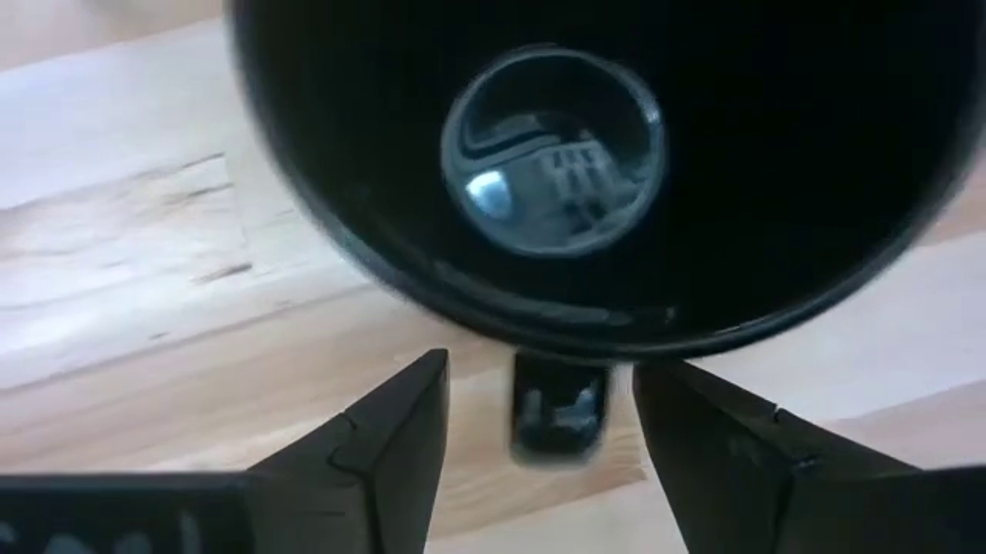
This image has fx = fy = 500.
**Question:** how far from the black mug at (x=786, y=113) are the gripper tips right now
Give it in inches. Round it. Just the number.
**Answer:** 3

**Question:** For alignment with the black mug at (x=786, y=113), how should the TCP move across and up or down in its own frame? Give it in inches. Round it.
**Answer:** 2 right and 2 up

